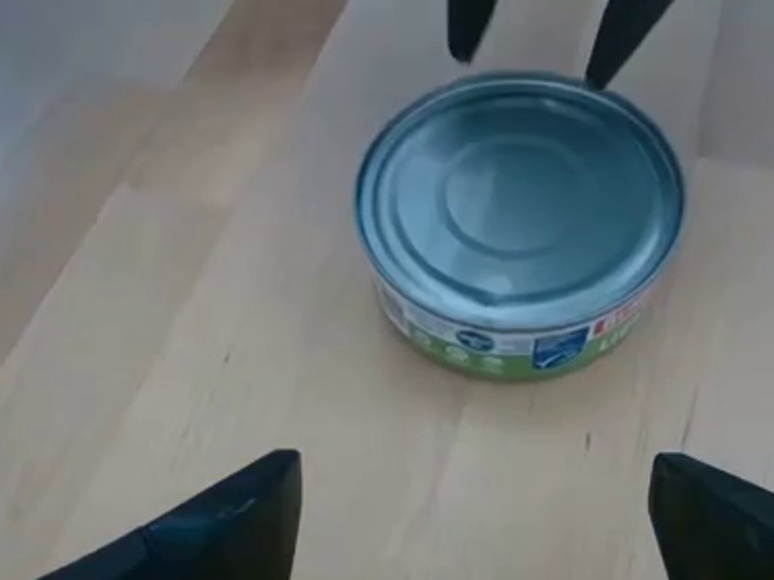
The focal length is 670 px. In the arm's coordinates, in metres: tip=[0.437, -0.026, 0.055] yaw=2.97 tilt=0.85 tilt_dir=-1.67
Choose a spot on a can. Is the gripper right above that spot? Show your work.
Can: at (521, 176)
Where the gripper would land: (461, 568)
Offset right in the picture ≈ 0.019 m
Offset up in the picture ≈ 0.094 m
Picture right, in the arm's axes = (cos(yaw), sin(yaw)) = (cos(2.97), sin(2.97)) = (-0.985, 0.171)
Picture up, in the arm's axes = (-sin(yaw), cos(yaw)) = (-0.171, -0.985)
Move = offset right · picture right + offset up · picture up = 0.019 · (-0.985, 0.171) + 0.094 · (-0.171, -0.985) = (-0.035, -0.089) m
New position = tip + move = (0.437, -0.026) + (-0.035, -0.089) = (0.402, -0.115) m
Distance to move = √((-0.035)² + (-0.089)²) = 0.096 m
Lined up (within 0.02 m)? 0.096 ≥ 0.02, so no
